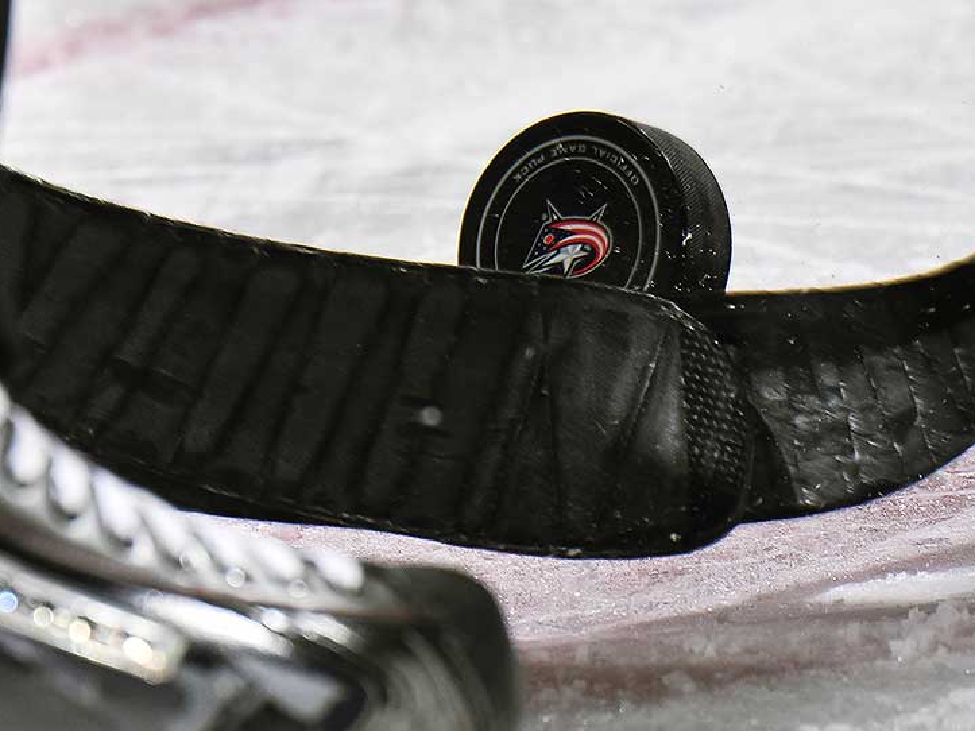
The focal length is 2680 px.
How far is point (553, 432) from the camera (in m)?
0.620
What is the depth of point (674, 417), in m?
0.617
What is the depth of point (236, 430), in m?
0.636
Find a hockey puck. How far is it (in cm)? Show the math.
Location: (602, 207)
Endpoints: (474, 193), (728, 224)
Size in the image = √((728 − 474)² + (224 − 193)²) = 256 px
Actual size ≈ 7.5 cm
Depth = focal length × actual size / size in the image = 2680 × 7.5 / 256 = 78.5 cm
